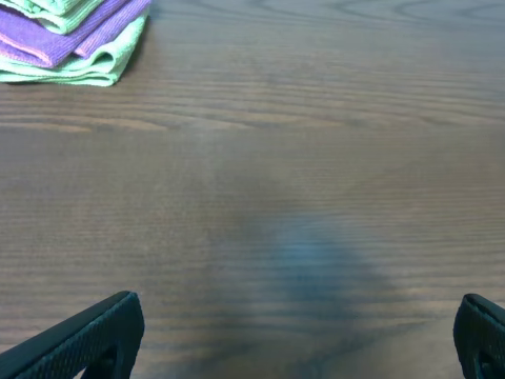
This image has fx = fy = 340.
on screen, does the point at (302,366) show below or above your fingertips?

The point at (302,366) appears below the fingertips in the photo.

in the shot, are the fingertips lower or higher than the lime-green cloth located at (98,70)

The fingertips are lower in the shot.

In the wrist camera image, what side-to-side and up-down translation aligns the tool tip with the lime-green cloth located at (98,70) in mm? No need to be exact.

Jog 181 millimeters to the left and 35 millimeters up.

